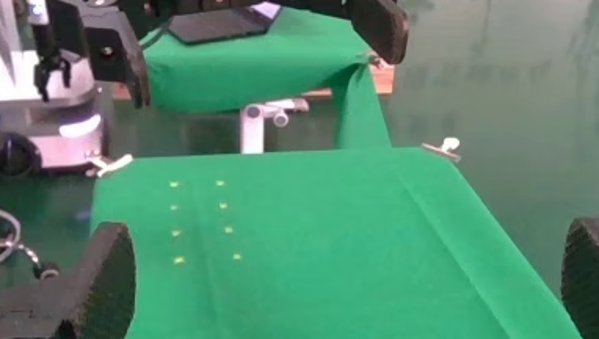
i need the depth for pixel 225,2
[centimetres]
Around 32.9 cm.
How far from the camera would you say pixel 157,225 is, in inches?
Its depth is about 36.0 in.
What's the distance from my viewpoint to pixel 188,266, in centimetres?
I'd estimate 83.7 cm.
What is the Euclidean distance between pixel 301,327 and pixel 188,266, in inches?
Just about 6.8 in.
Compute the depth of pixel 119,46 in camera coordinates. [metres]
Approximately 0.267 m.
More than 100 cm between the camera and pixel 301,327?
no
